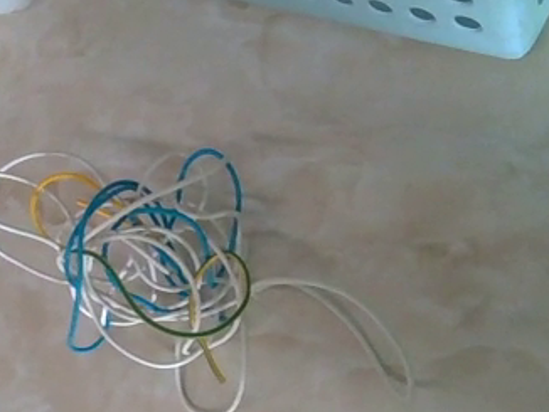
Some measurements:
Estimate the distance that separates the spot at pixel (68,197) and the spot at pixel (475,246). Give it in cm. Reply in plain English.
From the spot at pixel (68,197) to the spot at pixel (475,246) it is 17 centimeters.

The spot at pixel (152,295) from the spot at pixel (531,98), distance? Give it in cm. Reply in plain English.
Going straight from the spot at pixel (152,295) to the spot at pixel (531,98) covers 14 centimeters.

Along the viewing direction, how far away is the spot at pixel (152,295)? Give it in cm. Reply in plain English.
The picture puts the spot at pixel (152,295) at a depth of 24 centimeters.

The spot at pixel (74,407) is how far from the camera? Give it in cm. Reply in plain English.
From the viewpoint of this photo, the spot at pixel (74,407) is 25 centimeters away.

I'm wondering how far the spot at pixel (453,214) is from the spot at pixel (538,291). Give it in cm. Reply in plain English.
The distance separating the spot at pixel (538,291) and the spot at pixel (453,214) is roughly 3 centimeters.

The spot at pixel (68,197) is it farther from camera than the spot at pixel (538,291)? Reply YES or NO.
YES

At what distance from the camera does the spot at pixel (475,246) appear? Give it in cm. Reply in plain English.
The spot at pixel (475,246) appears at a camera distance of 21 centimeters.

